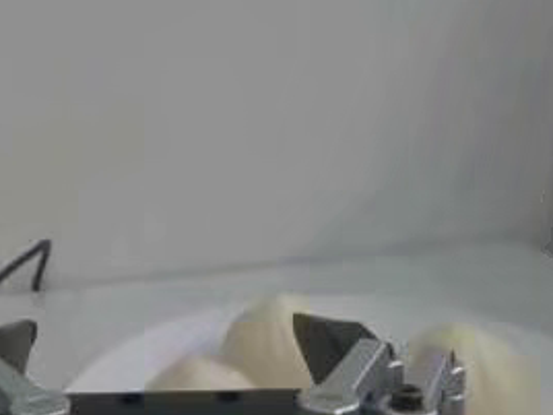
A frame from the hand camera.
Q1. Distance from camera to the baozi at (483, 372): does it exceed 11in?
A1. yes

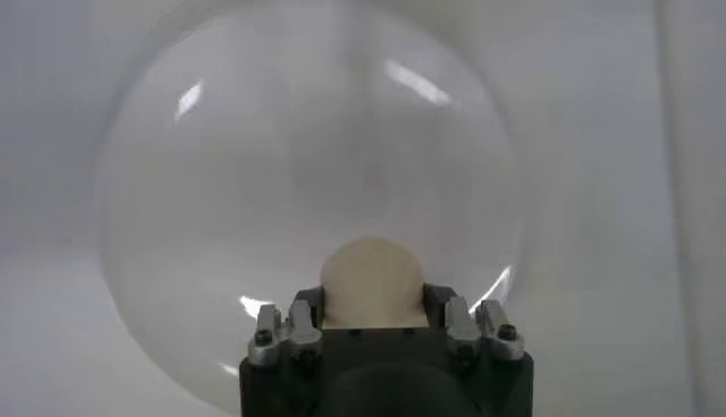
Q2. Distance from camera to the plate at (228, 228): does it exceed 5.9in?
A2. yes

